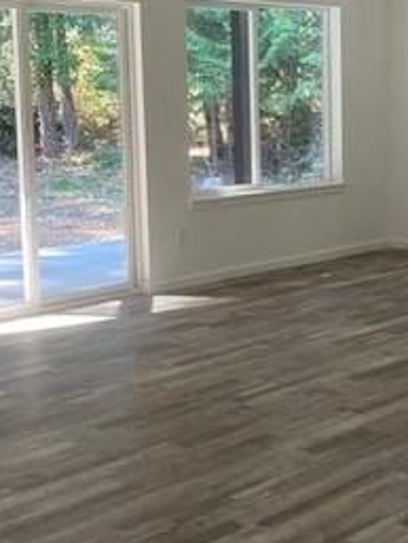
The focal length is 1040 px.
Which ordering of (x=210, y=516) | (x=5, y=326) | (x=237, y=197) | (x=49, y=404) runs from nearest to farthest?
(x=210, y=516)
(x=49, y=404)
(x=5, y=326)
(x=237, y=197)

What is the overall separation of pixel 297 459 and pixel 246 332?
2.21 m

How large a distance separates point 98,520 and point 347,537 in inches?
32.6

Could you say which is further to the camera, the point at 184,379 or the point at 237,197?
the point at 237,197

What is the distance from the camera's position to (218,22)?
7934 millimetres

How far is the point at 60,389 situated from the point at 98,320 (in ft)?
5.28

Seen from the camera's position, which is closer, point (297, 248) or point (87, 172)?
point (87, 172)

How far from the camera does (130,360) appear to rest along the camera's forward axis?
5.62m

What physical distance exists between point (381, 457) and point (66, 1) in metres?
4.11

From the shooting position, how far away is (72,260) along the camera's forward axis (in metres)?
7.29

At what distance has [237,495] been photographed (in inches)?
144

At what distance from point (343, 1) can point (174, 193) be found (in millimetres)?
2454

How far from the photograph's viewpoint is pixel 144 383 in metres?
5.16

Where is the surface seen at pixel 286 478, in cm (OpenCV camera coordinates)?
(30, 74, 380)

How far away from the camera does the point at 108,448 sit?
13.8ft

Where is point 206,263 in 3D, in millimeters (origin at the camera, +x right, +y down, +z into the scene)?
(20, -67, 7872)

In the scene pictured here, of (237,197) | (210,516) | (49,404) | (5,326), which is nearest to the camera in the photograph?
(210,516)

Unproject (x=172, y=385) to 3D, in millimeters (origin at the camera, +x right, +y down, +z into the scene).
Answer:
(-149, 547, 5099)

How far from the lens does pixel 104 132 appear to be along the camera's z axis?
7.27m

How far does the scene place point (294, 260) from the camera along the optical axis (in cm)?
851

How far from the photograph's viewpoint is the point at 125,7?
7201 mm

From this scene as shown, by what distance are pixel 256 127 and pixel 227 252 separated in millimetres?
1090

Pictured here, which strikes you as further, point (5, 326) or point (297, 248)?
point (297, 248)
